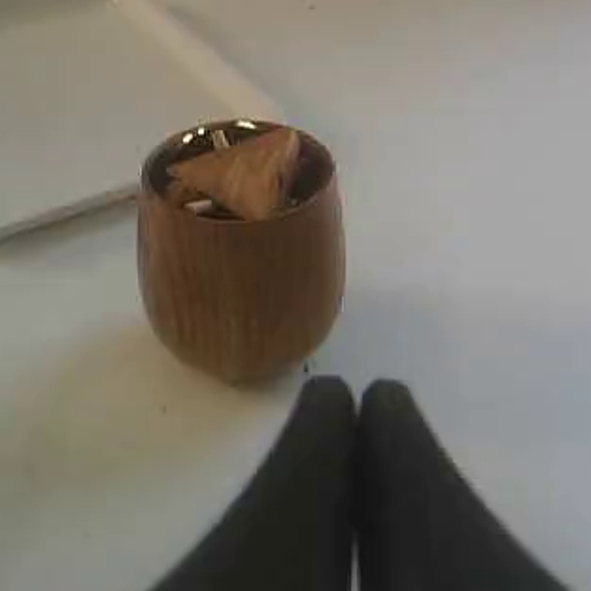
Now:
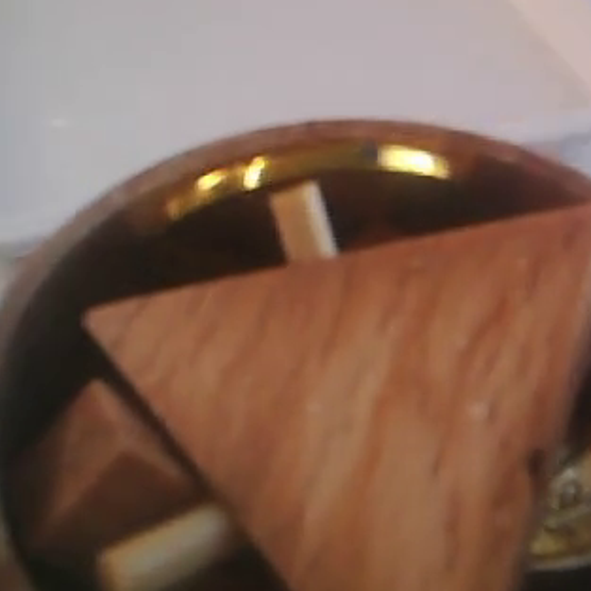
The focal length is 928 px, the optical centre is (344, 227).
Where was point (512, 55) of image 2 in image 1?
hidden
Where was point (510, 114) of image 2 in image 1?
hidden
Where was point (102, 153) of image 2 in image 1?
[14, 198]
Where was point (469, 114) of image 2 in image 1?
hidden
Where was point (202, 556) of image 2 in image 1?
moved
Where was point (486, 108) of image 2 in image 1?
hidden
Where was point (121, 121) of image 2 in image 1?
[19, 183]
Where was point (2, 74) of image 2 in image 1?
out of view
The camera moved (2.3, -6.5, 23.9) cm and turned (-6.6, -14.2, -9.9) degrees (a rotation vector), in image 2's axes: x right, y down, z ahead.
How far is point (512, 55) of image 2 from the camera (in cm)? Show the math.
In image 1: hidden, so can't triangulate
Depth by eye: about 25.2 cm
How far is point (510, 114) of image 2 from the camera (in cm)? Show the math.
In image 1: hidden, so can't triangulate
Depth by eye: about 23.2 cm
